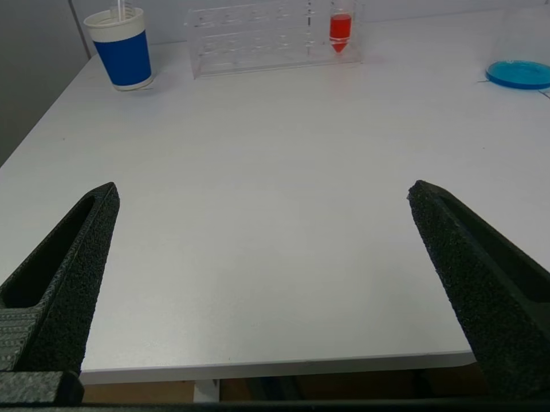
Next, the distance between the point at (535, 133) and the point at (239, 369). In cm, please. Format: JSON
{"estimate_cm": 35.0}
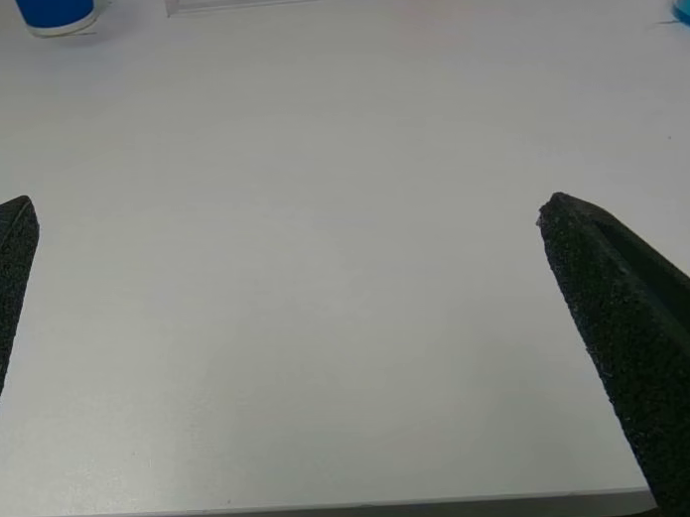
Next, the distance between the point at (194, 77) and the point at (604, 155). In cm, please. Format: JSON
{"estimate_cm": 25.7}
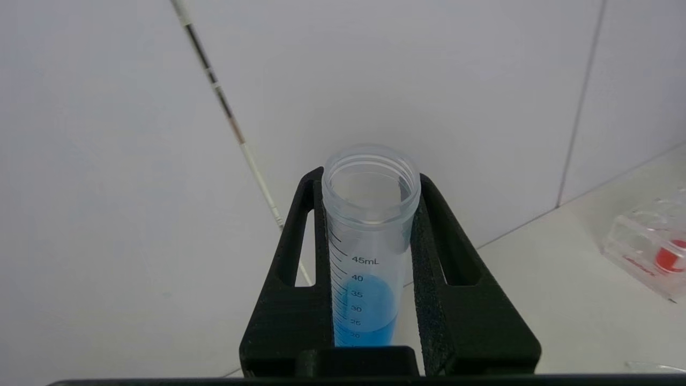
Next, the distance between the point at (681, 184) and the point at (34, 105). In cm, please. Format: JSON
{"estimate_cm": 81.2}
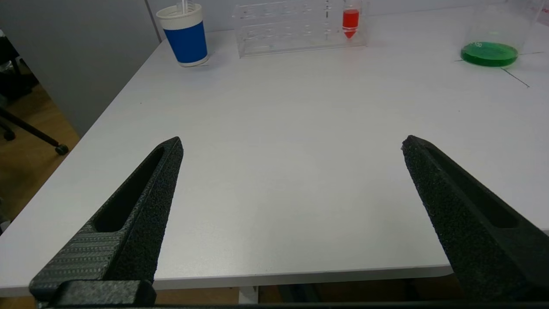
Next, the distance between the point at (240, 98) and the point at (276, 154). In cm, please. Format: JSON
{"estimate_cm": 14.0}
